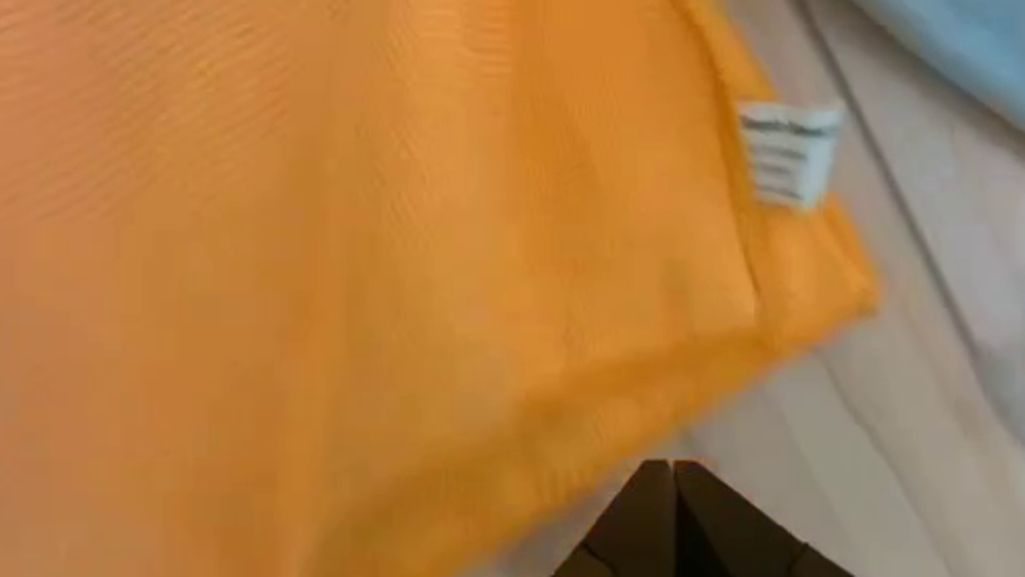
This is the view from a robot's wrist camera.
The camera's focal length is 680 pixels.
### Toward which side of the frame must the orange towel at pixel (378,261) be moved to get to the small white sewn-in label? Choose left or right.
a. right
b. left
a. right

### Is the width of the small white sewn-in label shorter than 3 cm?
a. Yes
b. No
a. Yes

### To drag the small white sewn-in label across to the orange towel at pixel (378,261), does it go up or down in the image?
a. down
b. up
a. down

